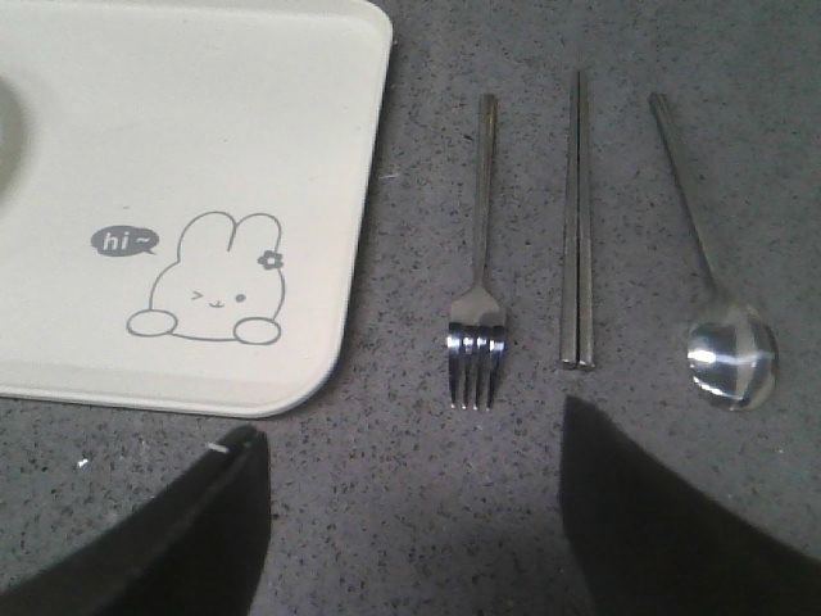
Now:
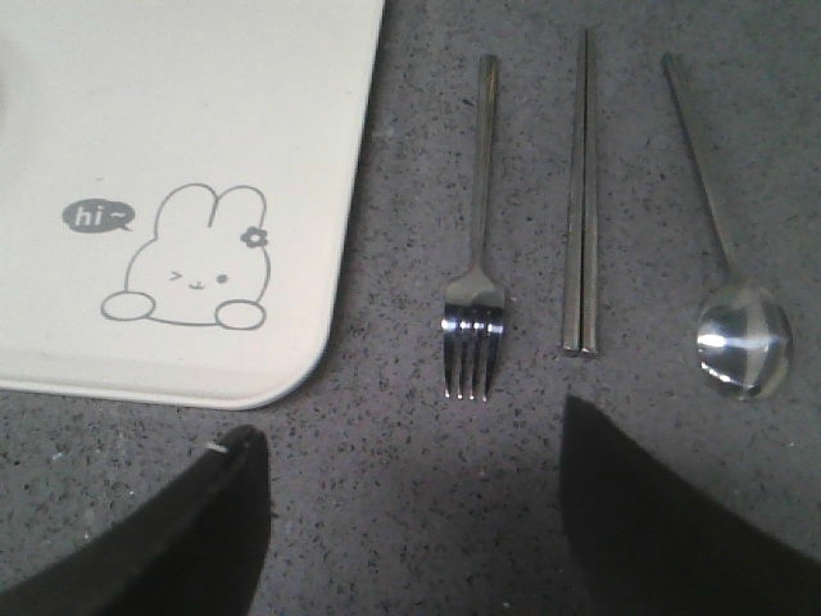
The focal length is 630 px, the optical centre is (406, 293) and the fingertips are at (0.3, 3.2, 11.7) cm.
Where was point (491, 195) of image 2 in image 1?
[491, 222]
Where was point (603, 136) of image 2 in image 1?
[595, 168]
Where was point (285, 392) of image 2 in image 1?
[298, 401]
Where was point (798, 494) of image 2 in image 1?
[788, 498]
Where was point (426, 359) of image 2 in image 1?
[432, 372]
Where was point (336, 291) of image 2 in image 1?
[347, 310]
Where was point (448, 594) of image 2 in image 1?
[454, 593]
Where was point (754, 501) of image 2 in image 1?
[747, 504]
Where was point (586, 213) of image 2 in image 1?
[581, 238]
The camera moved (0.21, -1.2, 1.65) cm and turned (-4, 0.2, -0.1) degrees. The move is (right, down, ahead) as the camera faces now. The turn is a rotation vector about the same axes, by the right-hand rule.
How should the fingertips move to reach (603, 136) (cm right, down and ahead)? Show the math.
In image 1: (595, 168)
Lens distortion: small, but there's too little parallax to triangulate reliably
Estimated depth ≈ 30.3 cm
Right of the camera = (x - centre x) · depth / focal length = (603 - 406) · 30.3 / 630 = 9.5 cm
Down from the camera = (y - centre y) · depth / focal length = (136 - 293) · 30.3 / 630 = -7.6 cm
Offset = (right, down, depth) - fingertips = (9.5, -7.6, 30.3) - (0.3, 3.2, 11.7) = (9.2, -10.8, 18.6) cm
Between the fingers? no
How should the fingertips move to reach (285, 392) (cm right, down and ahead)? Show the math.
In image 1: (298, 401)
Lens distortion: small
Corrected for the turn = (298, 401) rotated by (4, -0.2, 0.1) degrees = (297, 356)
Disparity in y = 356 - 392 = -36 px
Pixels from centre = 356 - 293 = 63 px
Depth = (focal length · move down - pixels from centre · move ahead) / disparity = (630 · (-1.2) - 63 · 1.65) / (-36) = (-756 - 103.95) / (-36) = -859.95 / (-36) = 23.9 cm
Right of the camera = (x - centre x) · depth / focal length = (285 - 406) · 23.9 / 630 = -4.6 cm
Down from the camera = (y - centre y) · depth / focal length = (392 - 293) · 23.9 / 630 = 3.8 cm
Offset = (right, down, depth) - fingertips = (-4.6, 3.8, 23.9) - (0.3, 3.2, 11.7) = (-4.9, 0.6, 12.2) cm
Between the fingers? no
